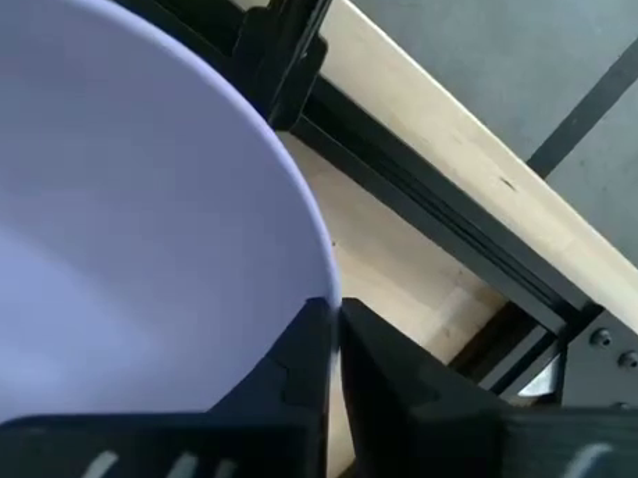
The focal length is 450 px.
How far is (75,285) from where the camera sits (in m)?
0.138

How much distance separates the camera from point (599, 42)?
106.8 cm

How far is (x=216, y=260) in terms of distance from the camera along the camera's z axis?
126 millimetres

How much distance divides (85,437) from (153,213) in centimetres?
9.8

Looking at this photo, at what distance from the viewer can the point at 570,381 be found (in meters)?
0.196

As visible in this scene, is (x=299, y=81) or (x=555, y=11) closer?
(x=299, y=81)

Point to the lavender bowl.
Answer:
(50, 241)

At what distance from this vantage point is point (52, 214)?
0.422ft

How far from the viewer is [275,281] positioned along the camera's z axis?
0.390 ft

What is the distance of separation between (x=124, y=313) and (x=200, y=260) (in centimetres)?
3.6

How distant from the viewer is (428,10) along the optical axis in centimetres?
98.0

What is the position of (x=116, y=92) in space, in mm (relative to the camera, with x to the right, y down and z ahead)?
(-48, -35, 104)

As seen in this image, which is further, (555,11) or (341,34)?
(555,11)

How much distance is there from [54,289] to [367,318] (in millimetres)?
103

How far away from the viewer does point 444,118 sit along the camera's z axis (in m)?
0.168

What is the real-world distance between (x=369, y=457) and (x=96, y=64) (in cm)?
9.9

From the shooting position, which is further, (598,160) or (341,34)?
(598,160)

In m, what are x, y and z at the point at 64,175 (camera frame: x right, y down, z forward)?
(-0.071, -0.018, 0.122)
